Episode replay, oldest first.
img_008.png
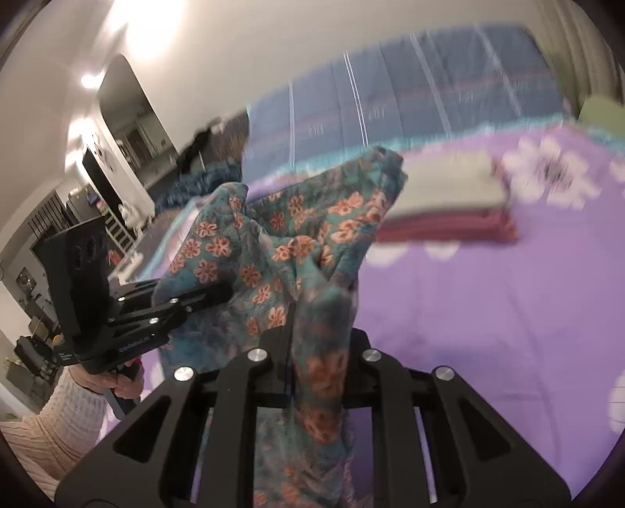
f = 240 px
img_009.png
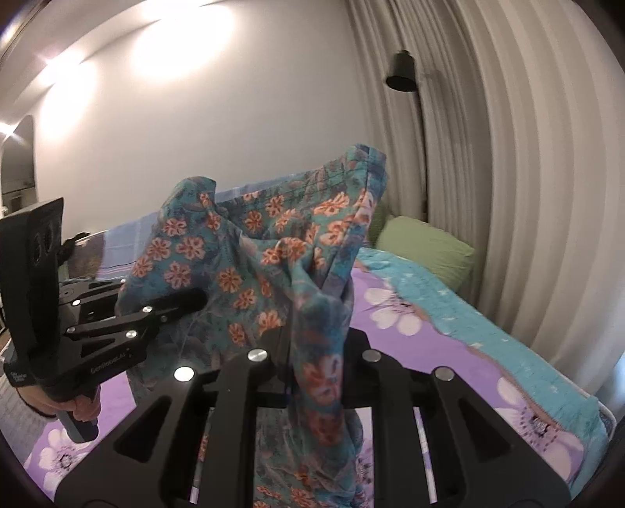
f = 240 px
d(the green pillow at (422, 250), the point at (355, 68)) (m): 1.32
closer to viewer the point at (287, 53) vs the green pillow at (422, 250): green pillow at (422, 250)
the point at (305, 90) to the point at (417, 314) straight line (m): 1.41
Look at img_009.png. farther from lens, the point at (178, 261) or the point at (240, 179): point at (240, 179)
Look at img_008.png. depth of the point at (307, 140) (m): 0.94
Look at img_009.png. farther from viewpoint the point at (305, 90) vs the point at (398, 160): point at (305, 90)
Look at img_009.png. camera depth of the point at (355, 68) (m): 1.28
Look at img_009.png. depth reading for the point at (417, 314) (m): 0.55
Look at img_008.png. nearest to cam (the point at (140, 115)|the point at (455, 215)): point at (455, 215)
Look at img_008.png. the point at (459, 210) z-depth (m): 0.27
